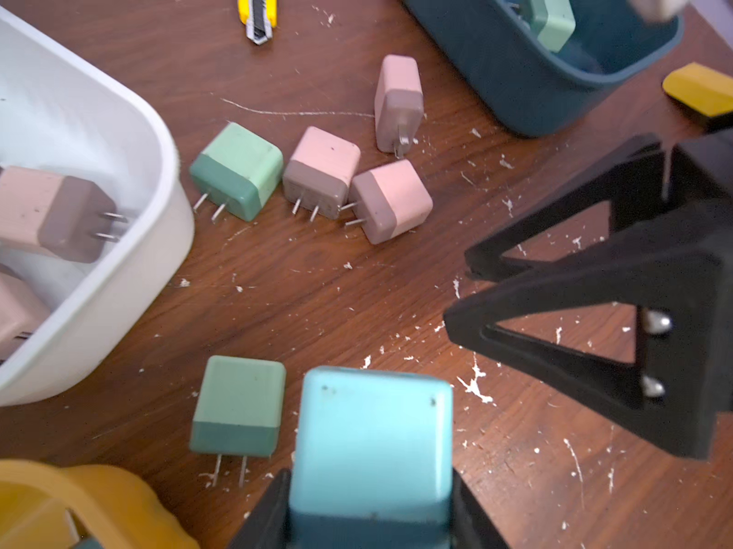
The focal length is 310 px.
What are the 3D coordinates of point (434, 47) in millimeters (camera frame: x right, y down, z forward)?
(63, -196, 303)

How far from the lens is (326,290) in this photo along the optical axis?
0.681ft

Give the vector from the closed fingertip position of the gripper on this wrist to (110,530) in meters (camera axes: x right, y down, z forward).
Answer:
(-0.089, 0.026, 0.009)

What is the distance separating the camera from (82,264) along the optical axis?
184 millimetres

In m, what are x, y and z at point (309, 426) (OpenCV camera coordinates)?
(-0.014, 0.035, 0.073)

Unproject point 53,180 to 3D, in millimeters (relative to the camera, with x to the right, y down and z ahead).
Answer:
(-171, -48, 170)

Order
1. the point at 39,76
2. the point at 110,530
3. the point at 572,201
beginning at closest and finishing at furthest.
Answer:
1. the point at 110,530
2. the point at 572,201
3. the point at 39,76

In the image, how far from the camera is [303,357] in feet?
0.625

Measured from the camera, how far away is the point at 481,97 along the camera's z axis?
0.287 m

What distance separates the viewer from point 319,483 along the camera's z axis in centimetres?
7.0

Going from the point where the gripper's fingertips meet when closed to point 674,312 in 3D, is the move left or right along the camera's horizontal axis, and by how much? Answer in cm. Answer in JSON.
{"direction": "right", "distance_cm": 7.5}

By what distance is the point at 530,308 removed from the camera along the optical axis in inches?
3.89

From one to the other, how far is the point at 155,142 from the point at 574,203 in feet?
0.647

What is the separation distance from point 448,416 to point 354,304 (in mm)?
135

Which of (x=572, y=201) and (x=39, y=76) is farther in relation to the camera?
(x=39, y=76)

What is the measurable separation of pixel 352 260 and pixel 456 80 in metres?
0.197

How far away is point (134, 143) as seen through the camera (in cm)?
18.3

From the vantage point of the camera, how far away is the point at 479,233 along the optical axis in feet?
0.806

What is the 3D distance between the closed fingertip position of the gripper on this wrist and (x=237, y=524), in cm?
11.6

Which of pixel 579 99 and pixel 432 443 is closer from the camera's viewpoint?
pixel 432 443

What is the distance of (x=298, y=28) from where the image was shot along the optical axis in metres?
0.280

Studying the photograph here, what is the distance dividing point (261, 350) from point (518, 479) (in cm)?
18.1

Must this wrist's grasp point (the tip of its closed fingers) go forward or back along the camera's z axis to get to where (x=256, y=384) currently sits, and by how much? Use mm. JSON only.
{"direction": "forward", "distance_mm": 66}

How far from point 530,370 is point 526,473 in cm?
12.7

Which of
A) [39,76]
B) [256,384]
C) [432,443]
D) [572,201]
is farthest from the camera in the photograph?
[39,76]

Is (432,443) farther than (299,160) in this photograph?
No

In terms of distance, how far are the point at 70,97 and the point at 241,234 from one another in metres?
0.112
